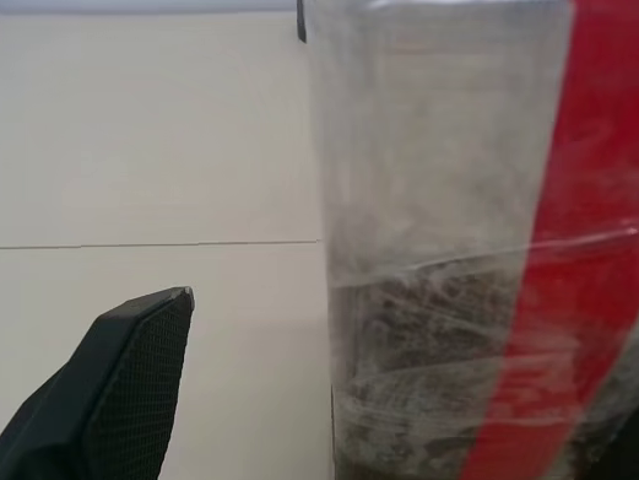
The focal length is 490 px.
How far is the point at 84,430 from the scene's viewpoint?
5.7 centimetres

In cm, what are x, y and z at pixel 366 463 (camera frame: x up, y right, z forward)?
(-3.4, 0.7, 7.1)

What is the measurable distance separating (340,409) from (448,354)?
2.0 cm

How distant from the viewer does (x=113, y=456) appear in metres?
0.062

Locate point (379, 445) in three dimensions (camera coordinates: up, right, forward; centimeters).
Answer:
(-2.9, 0.8, 6.7)

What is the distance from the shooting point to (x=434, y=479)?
0.216ft

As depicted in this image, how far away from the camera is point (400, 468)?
0.068 metres

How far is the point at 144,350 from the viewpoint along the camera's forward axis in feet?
0.239

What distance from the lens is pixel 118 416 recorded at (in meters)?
0.064

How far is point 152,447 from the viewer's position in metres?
0.074

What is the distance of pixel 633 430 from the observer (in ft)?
0.220

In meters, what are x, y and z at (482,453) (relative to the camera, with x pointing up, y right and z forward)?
(-0.028, 0.021, 0.062)

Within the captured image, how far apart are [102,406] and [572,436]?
2.47 inches

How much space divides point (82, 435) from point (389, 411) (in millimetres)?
38

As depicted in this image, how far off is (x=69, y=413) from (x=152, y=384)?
0.058 ft

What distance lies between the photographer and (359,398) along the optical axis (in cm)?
6.6
